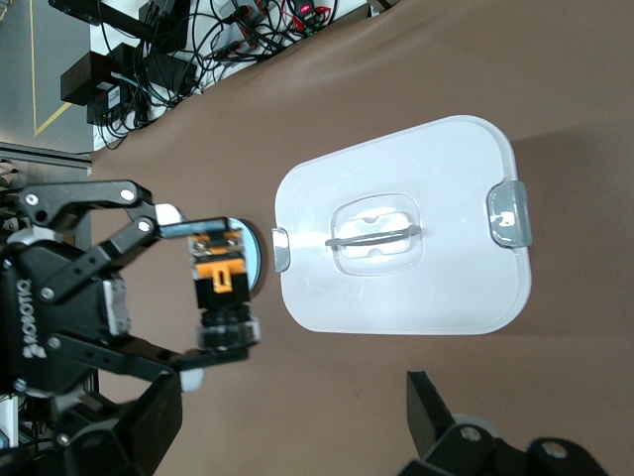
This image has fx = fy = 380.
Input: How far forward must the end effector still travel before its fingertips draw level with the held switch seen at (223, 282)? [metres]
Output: 0.054
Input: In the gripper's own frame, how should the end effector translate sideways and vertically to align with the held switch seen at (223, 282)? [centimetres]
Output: 4.2 left and 3.0 up
